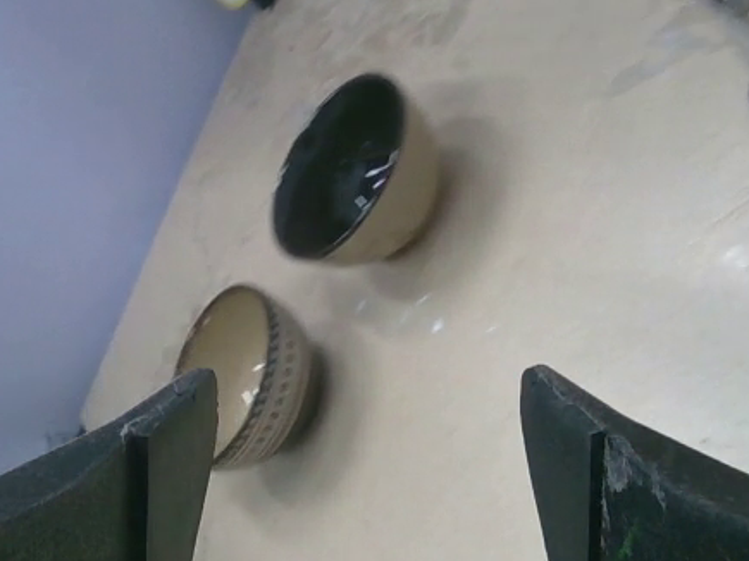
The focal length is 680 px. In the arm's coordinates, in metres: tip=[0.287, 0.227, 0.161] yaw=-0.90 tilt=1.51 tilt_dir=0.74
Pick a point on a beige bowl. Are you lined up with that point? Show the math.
Beige bowl: pixel (245, 338)
Going straight down, the gripper lands at: (686, 510)
Offset right in the picture ≈ -0.237 m
Offset up in the picture ≈ 0.156 m
Picture right, in the arm's axes = (cos(yaw), sin(yaw)) = (cos(-0.90), sin(-0.90)) = (0.622, -0.783)
Picture up, in the arm's axes = (-sin(yaw), cos(yaw)) = (0.783, 0.622)
Move = offset right × picture right + offset up × picture up = -0.237 × (0.622, -0.783) + 0.156 × (0.783, 0.622) = (-0.025, 0.283) m
New position = tip + move = (0.287, 0.227) + (-0.025, 0.283) = (0.262, 0.510) m
Length of the move = √((-0.025)² + 0.283²) = 0.284 m
Lined up (within 0.02 m)? 0.284 ≥ 0.02, so no
